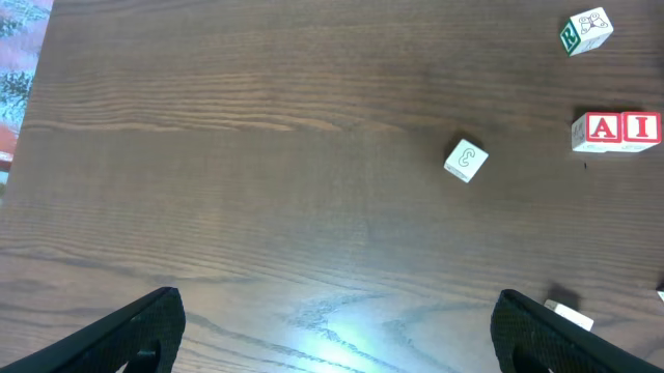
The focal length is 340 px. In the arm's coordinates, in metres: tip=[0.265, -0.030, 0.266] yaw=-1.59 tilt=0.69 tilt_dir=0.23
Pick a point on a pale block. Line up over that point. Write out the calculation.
Pale block: at (598, 125)
Where the gripper would land: (383, 271)
Gap right in the image: about 0.205 m
Gap up in the image: about 0.138 m
Image right, in the arm's axes = (cos(yaw), sin(yaw)) = (cos(-1.59), sin(-1.59)) = (-0.019, -1.000)
Image up, in the arm's axes = (-sin(yaw), cos(yaw)) = (1.000, -0.019)
Move = gap right * image right + gap up * image up = 0.205 * (-0.019, -1.000) + 0.138 * (1.000, -0.019) = (0.134, -0.208) m
New position = tip + move = (0.265, -0.030) + (0.134, -0.208) = (0.399, -0.238) m
Length of the move = sqrt(0.134^2 + (-0.208)^2) = 0.247 m
Already lined up (within 0.02 m)? 0.247 >= 0.02, so no
